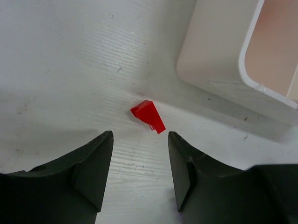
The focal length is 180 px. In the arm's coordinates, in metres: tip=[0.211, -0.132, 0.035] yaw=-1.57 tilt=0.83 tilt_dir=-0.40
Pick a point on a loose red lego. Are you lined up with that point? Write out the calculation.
Loose red lego: at (148, 117)
Going straight down, the gripper lands at: (131, 126)
Error right in the image ≈ 0.012 m
Error up in the image ≈ 0.011 m
Image right, in the arm's axes = (cos(yaw), sin(yaw)) = (cos(-1.57), sin(-1.57)) = (0.001, -1.000)
Image up, in the arm's axes = (-sin(yaw), cos(yaw)) = (1.000, 0.001)
Move = error right × image right + error up × image up = 0.012 × (0.001, -1.000) + 0.011 × (1.000, 0.001) = (0.011, -0.012) m
New position = tip + move = (0.211, -0.132) + (0.011, -0.012) = (0.222, -0.144) m
Length of the move = √(0.011² + (-0.012)²) = 0.016 m
Lined up (within 0.02 m)? 0.016 < 0.02, so yes
